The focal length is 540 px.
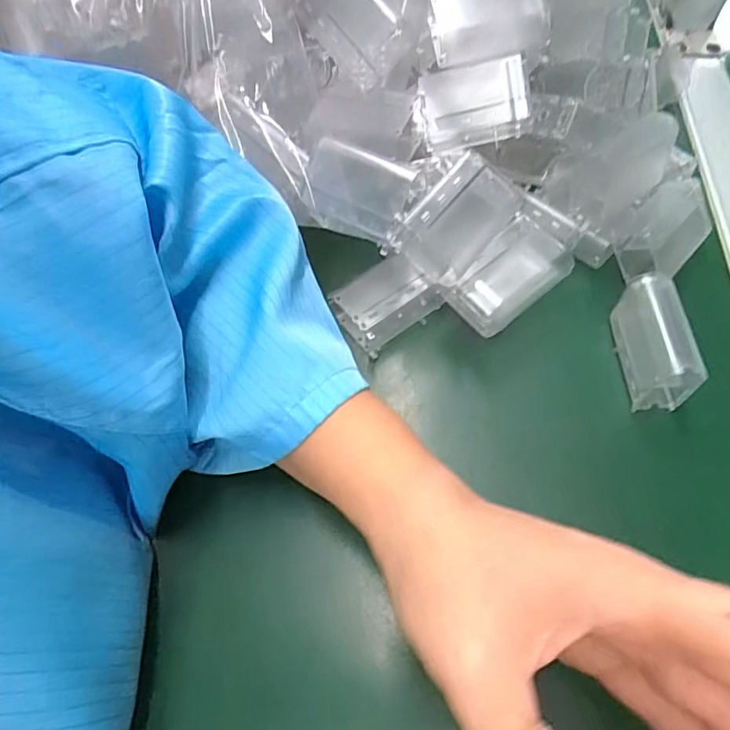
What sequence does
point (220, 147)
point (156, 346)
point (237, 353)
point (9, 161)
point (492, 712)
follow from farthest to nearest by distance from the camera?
point (220, 147)
point (237, 353)
point (156, 346)
point (9, 161)
point (492, 712)

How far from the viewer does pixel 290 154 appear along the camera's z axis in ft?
0.903

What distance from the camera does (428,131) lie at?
0.292 metres

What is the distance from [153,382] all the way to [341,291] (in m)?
0.125

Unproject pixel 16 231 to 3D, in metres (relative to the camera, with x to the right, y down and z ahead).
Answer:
(-0.111, -0.043, 0.175)

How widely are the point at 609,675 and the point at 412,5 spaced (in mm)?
323

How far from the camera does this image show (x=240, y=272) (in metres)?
0.246

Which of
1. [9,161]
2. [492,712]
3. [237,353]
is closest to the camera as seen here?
[492,712]

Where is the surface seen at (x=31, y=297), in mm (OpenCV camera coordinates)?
(-108, -22, 178)

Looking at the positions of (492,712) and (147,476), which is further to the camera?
(147,476)

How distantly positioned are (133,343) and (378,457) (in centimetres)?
9.7

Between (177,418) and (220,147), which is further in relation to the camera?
(220,147)

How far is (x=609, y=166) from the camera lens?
0.283 metres

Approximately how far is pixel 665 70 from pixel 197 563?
434 millimetres

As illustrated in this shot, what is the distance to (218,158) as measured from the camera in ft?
0.856

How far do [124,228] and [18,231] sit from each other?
3.1 centimetres

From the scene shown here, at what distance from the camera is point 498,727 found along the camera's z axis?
139mm

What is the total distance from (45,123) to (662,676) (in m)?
0.268

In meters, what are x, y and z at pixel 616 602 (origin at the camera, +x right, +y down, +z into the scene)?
(0.067, 0.063, 0.143)

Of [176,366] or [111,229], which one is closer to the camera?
[111,229]

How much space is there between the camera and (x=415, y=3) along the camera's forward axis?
0.293 m

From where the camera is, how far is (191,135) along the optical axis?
254 millimetres

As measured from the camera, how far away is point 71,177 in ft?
0.582
